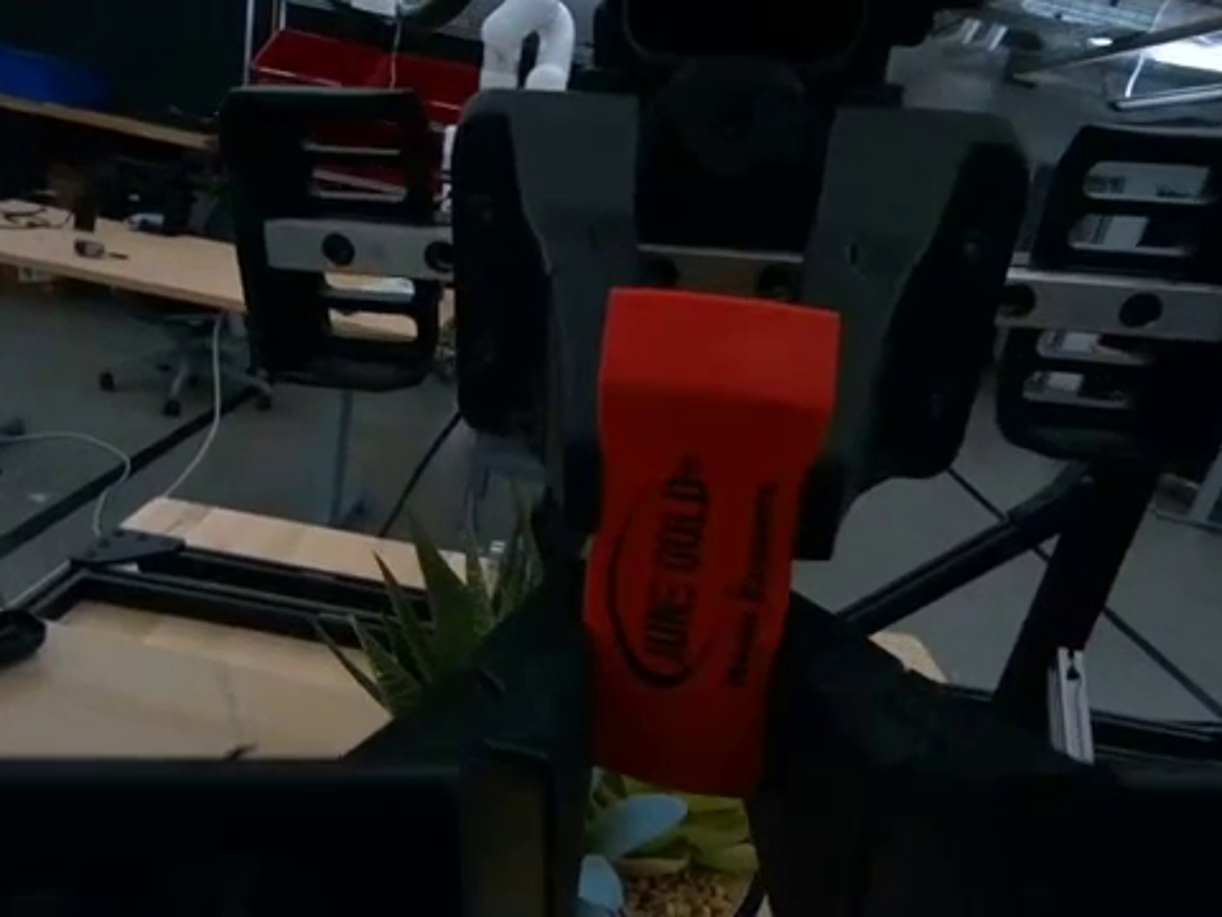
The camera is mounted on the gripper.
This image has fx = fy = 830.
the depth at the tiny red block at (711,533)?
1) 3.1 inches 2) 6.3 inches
1)

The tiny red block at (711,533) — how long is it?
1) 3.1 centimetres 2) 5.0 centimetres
2)

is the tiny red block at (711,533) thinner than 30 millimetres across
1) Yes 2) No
1)

